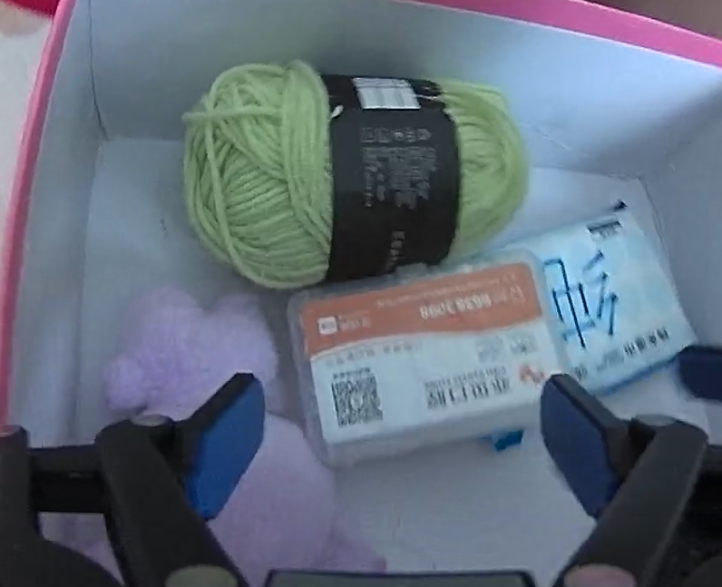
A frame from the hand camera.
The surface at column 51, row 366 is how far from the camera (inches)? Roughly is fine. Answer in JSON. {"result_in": 7}
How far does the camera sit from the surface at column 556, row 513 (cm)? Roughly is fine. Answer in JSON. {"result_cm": 26}
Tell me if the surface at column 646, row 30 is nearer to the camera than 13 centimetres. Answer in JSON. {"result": false}
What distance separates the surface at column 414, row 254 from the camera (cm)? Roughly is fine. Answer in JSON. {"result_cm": 23}
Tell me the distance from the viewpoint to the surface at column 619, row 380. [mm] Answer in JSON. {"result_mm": 272}
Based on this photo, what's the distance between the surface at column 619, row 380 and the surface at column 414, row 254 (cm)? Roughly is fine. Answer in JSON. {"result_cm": 11}
